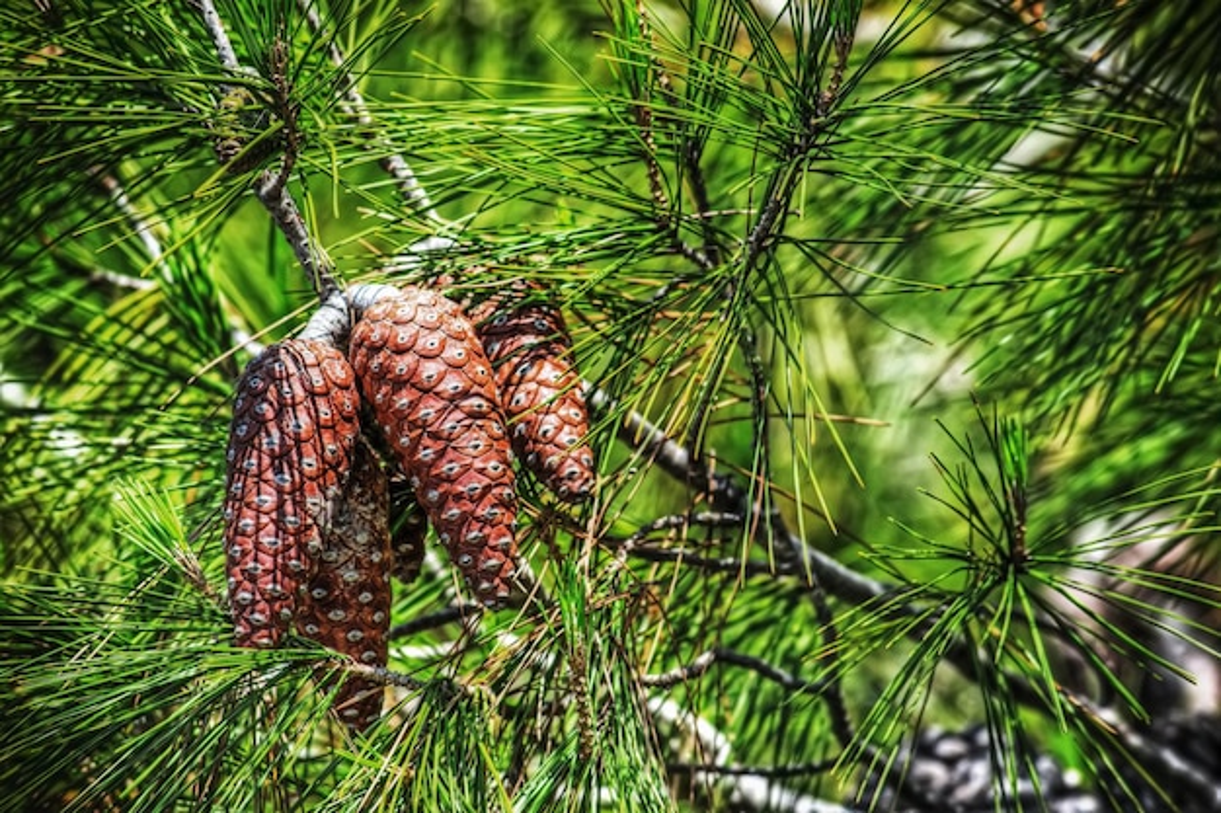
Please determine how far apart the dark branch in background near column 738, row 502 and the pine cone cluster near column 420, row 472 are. About 163 mm
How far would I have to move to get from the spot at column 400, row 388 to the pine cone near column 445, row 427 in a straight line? About 17 mm
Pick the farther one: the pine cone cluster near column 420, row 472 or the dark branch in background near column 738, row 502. The dark branch in background
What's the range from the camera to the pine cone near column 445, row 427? About 541 mm
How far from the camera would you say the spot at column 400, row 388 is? About 545 mm
